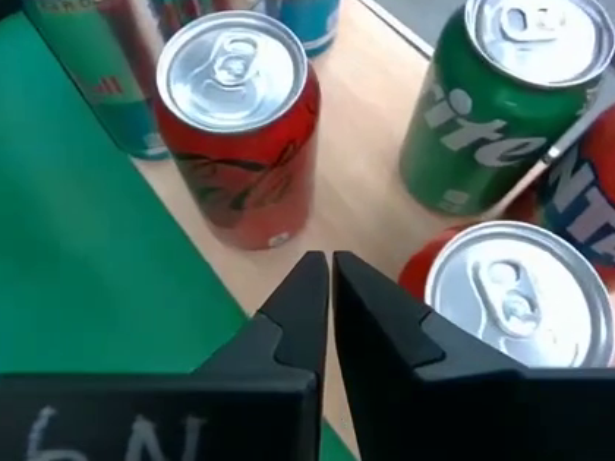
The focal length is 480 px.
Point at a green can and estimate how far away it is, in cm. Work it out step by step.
Pixel: (526, 43)
Opposite edges: (429, 67), (568, 125)
Size in the image = √((568 - 429)² + (125 - 67)²) = 151 px
Real size ≈ 5.9 cm
Distance = focal length × real size / size in the image = 480 × 5.9 / 151 = 18.8 cm
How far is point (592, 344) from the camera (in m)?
0.137
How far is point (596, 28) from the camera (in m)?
0.177
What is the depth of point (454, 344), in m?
0.065
